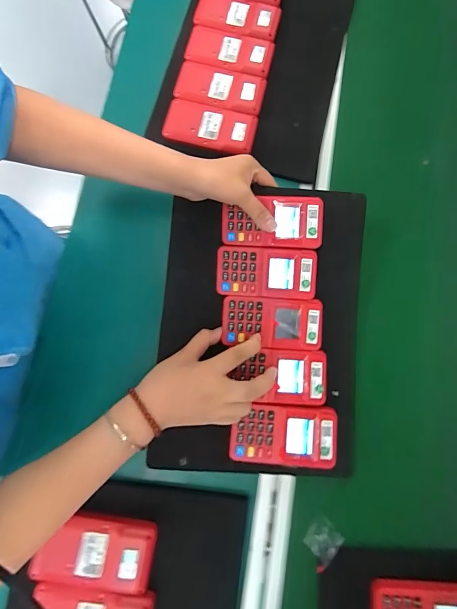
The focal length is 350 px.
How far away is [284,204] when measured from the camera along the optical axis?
1.319 ft

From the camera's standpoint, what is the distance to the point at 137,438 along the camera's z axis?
39.6 cm

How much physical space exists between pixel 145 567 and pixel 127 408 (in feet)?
0.580

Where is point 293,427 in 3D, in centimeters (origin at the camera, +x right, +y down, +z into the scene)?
(8.0, 13.5, 44.6)

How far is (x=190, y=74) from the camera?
452 millimetres

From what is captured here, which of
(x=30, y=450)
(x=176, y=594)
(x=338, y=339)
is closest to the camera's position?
(x=30, y=450)

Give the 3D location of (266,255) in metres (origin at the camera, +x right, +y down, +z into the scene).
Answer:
(0.049, -0.065, 0.428)

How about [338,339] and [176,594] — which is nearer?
[338,339]

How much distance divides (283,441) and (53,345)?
0.989ft

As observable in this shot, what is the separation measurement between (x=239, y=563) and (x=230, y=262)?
36.8cm

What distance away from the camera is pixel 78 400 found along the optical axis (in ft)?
1.527

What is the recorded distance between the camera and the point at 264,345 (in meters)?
0.447

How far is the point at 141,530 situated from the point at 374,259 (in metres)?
0.477

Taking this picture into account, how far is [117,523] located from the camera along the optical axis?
1.506 ft

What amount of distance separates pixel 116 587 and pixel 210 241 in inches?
14.92

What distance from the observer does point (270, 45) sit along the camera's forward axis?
0.443 metres

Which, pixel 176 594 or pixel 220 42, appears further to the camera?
pixel 176 594

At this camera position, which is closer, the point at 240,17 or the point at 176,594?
the point at 240,17

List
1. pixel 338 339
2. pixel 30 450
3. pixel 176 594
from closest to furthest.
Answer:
1. pixel 30 450
2. pixel 338 339
3. pixel 176 594

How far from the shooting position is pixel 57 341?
0.477m

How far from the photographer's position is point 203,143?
45.3 centimetres

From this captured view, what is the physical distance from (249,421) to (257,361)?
67 mm

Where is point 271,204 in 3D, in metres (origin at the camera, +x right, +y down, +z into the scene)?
(0.053, -0.124, 0.404)
